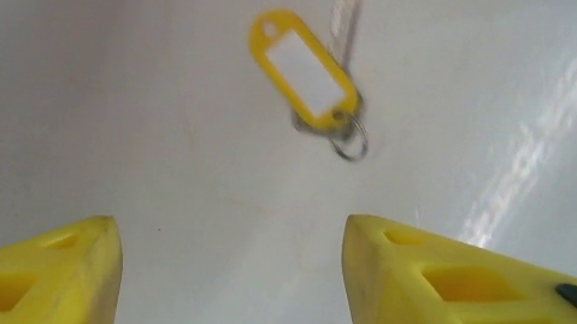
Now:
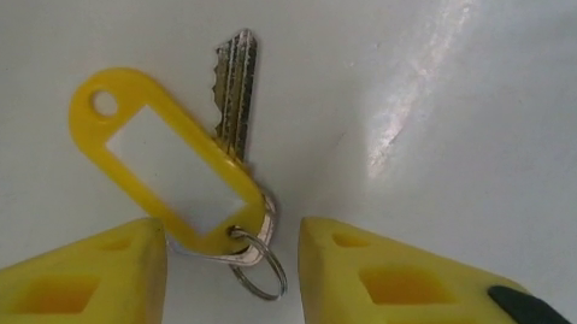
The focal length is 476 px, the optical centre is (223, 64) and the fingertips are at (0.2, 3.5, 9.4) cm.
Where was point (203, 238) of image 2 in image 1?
[317, 116]
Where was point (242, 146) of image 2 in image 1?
[346, 59]
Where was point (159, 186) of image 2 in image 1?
[294, 81]
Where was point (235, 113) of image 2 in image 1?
[343, 39]
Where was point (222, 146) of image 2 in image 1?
[334, 58]
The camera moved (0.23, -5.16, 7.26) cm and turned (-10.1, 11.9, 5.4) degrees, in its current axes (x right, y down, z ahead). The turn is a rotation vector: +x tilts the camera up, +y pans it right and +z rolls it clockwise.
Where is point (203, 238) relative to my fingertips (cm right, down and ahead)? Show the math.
Same point in image 1: (317, 116)
Lens distortion: small
Without the rotation = (317, 116) rotated by (10.1, -11.9, -5.4) degrees = (217, 27)
Shift in y = 27 - 238 = -211 px
Pixels from centre = 27 - 64 = -37 px
Depth = (focal length * move down - pixels from centre * move ahead) / shift = (476 * (-5.16) - (-37) * 7.26) / (-211) = (-2456.16 - (-268.62)) / (-211) = -2187.54 / (-211) = 10.4 cm
Right of the camera = (x - centre x) * depth / focal length = (203 - 223) * 10.4 / 476 = -0.4 cm
Down from the camera = (y - centre y) * depth / focal length = (238 - 64) * 10.4 / 476 = 3.8 cm
Offset = (right, down, depth) - fingertips = (-0.4, 3.8, 10.4) - (0.2, 3.5, 9.4) = (-0.6, 0.3, 1.0) cm
Is that point where the fingertips would close? maybe
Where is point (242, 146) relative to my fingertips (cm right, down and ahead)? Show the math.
Same point in image 1: (346, 59)
Lens distortion: small
Without the rotation = (346, 59) rotated by (10.1, -11.9, -5.4) degrees = (241, -32)
Shift in y = -32 - 146 = -178 px
Pixels from centre = -32 - 64 = -96 px
Depth = (focal length * move down - pixels from centre * move ahead) / shift = (476 * (-5.16) - (-96) * 7.26) / (-178) = (-2456.16 - (-696.96)) / (-178) = -1759.2 / (-178) = 9.9 cm
Right of the camera = (x - centre x) * depth / focal length = (242 - 223) * 9.9 / 476 = 0.4 cm
Down from the camera = (y - centre y) * depth / focal length = (146 - 64) * 9.9 / 476 = 1.7 cm
Offset = (right, down, depth) - fingertips = (0.4, 1.7, 9.9) - (0.2, 3.5, 9.4) = (0.2, -1.8, 0.5) cm
Is that point where the fingertips would close? maybe
